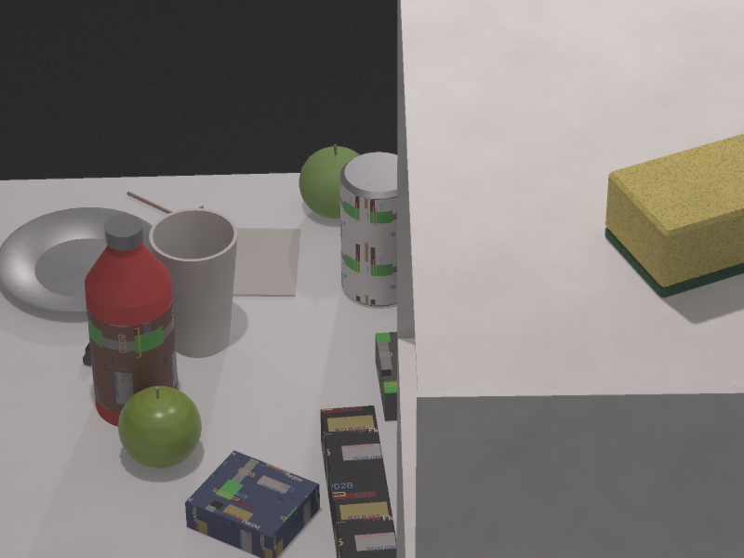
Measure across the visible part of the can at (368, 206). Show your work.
Physical size ≈ 13.1 cm
Edge pixels: (368, 153), (368, 304)
Apparent size = 304 − 153 = 151 px
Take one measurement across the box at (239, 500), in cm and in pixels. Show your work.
Physical size ≈ 8.6 cm
Edge pixels: (201, 485), (303, 526)
Apparent size = √((303 − 201)² + (526 − 485)²) = 110 px
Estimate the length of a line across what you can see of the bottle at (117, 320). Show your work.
Physical size ≈ 6.8 cm
Edge pixels: (87, 323), (173, 315)
Apparent size = √((173 − 87)² + (323 − 315)²) = 86 px
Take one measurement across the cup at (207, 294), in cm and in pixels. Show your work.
Physical size ≈ 12.3 cm
Edge pixels: (186, 209), (221, 350)
Apparent size = √((221 − 186)² + (350 − 209)²) = 145 px
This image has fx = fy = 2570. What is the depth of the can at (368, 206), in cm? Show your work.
Depth = focal length × physical size / apparent size = 2570 × 13.1 / 151 = 223.0 cm
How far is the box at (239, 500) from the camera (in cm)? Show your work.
Depth = focal length × physical size / apparent size = 2570 × 8.6 / 110 = 200.9 cm
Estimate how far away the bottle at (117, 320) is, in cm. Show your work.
Depth = focal length × physical size / apparent size = 2570 × 6.8 / 86 = 203.2 cm
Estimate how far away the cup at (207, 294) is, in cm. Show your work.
Depth = focal length × physical size / apparent size = 2570 × 12.3 / 145 = 218.0 cm
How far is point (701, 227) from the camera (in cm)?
125.0
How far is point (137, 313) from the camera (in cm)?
202.2
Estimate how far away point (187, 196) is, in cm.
234.8
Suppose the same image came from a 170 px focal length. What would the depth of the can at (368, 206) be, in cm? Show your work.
Depth = focal length × physical size / apparent size = 170 × 13.1 / 151 = 14.7 cm
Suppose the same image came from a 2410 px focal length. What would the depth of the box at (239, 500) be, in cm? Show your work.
Depth = focal length × physical size / apparent size = 2410 × 8.6 / 110 = 188.4 cm
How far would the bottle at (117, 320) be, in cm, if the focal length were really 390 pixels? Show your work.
Depth = focal length × physical size / apparent size = 390 × 6.8 / 86 = 30.8 cm
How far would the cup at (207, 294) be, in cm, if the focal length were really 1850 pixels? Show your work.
Depth = focal length × physical size / apparent size = 1850 × 12.3 / 145 = 156.9 cm
